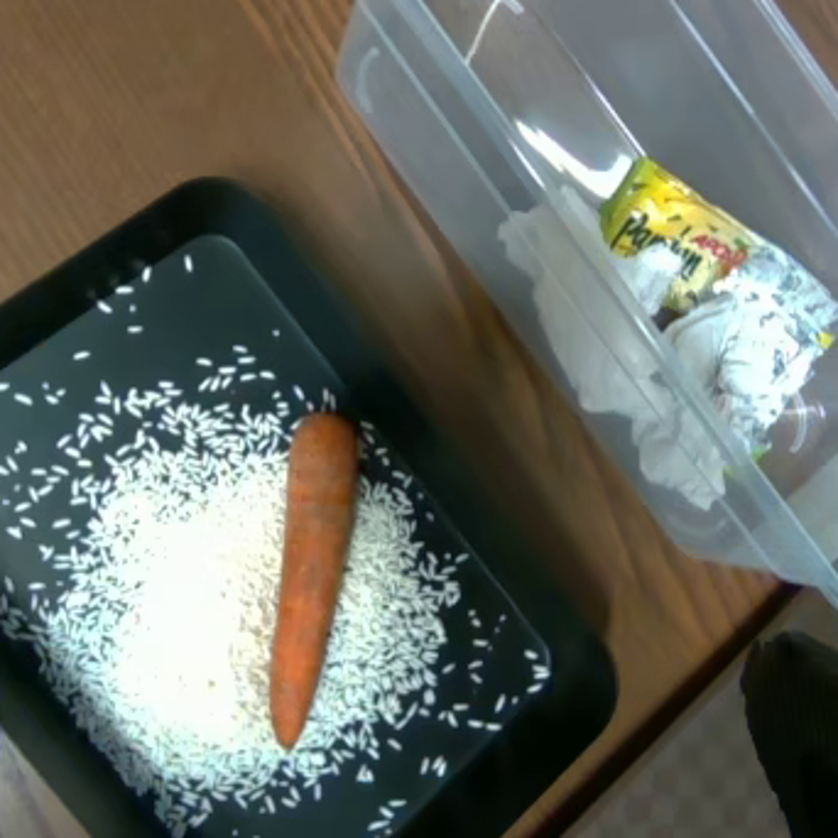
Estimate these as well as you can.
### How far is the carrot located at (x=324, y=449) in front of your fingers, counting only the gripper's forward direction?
Estimated 20.1 cm.

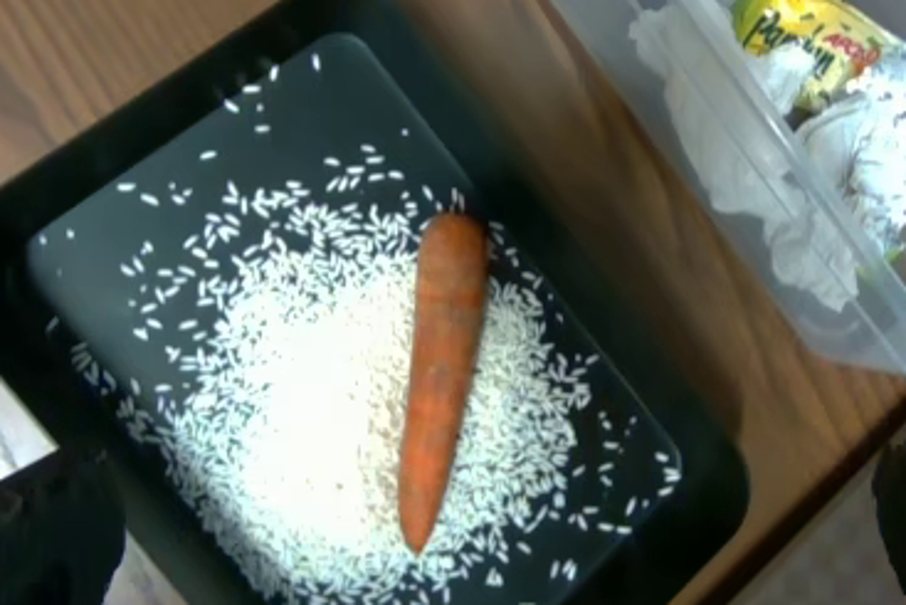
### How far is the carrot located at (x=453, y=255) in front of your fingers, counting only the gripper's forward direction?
Estimated 19.9 cm.

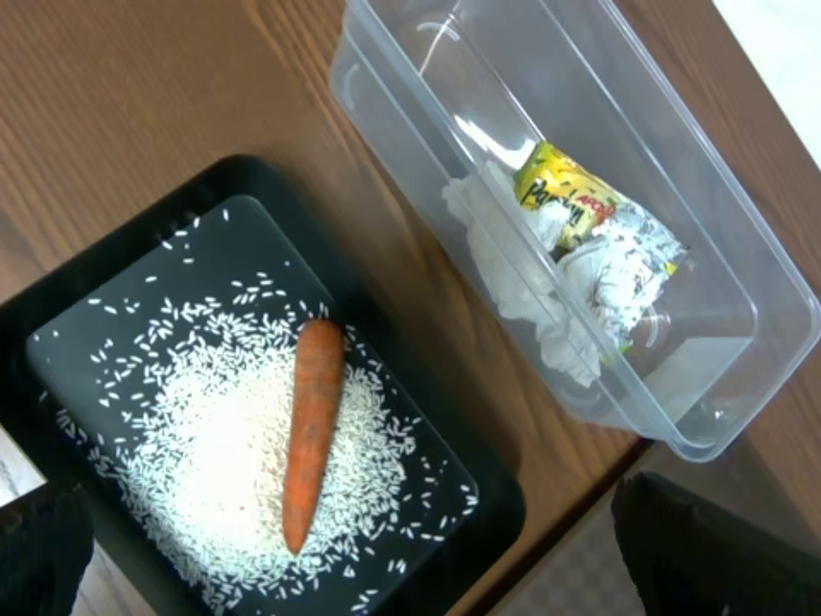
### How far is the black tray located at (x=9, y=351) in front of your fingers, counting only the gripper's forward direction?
Estimated 18.6 cm.

